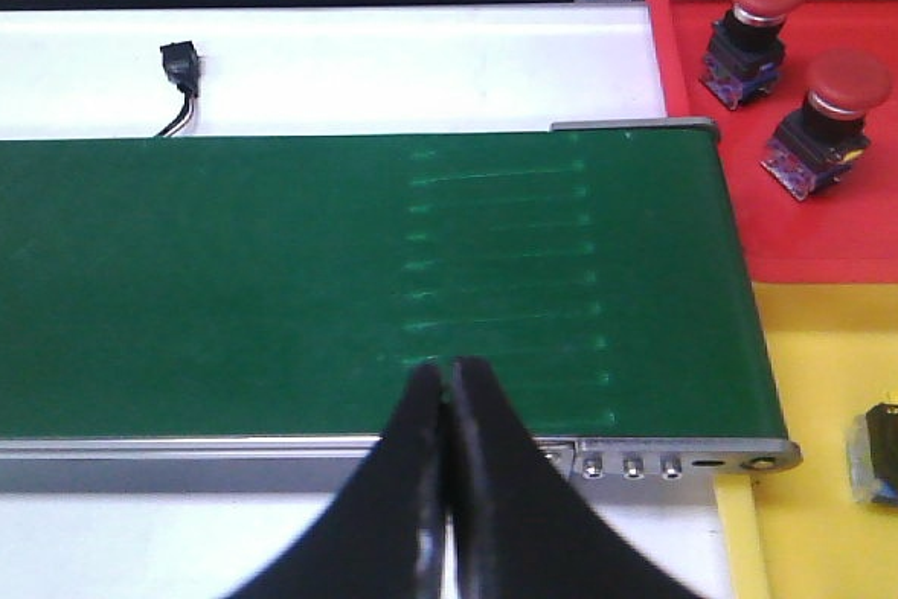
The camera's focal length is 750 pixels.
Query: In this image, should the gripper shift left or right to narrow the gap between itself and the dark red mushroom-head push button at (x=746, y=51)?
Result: Right
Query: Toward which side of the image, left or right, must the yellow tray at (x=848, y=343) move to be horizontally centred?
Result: Left
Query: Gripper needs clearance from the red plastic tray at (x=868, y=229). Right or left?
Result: Left
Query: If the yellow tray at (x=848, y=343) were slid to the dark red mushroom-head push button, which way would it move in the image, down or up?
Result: Up
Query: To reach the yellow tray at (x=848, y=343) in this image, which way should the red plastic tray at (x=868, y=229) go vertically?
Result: Down
